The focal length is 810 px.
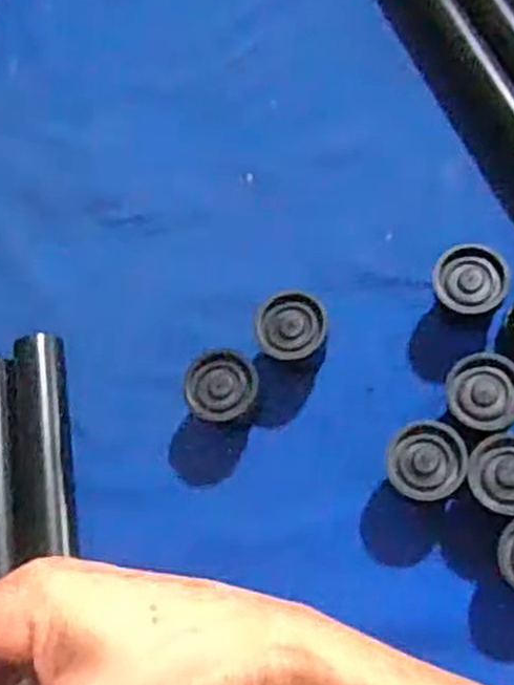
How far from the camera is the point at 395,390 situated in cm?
39.9

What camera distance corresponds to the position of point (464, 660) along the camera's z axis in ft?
1.154

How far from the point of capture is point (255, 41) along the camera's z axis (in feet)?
1.629

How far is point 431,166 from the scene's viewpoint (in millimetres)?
438

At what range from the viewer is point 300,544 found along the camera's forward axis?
0.382 meters

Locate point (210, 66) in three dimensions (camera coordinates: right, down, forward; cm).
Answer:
(-2.8, -16.6, 49.6)

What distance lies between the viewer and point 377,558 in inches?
14.68

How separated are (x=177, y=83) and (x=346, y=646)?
0.341 m

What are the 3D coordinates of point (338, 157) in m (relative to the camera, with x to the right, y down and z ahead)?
(0.046, -0.103, 0.456)

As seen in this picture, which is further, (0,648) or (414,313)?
(414,313)

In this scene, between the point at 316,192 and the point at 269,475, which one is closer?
the point at 269,475

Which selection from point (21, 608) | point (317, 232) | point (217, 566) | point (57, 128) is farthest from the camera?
point (57, 128)

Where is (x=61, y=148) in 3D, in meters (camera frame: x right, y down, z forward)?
(-0.114, -0.114, 0.489)

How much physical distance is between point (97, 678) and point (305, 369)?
0.611 feet

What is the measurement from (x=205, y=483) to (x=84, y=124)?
23.2 cm

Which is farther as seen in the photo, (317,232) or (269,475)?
(317,232)

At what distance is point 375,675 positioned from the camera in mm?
291

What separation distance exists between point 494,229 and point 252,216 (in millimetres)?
132

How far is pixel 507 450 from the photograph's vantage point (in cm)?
35.0

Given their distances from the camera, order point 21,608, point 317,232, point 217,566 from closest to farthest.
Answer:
1. point 21,608
2. point 217,566
3. point 317,232

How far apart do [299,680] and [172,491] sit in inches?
5.20

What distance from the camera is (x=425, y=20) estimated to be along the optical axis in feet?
1.506

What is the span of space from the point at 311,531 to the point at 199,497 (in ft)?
0.186
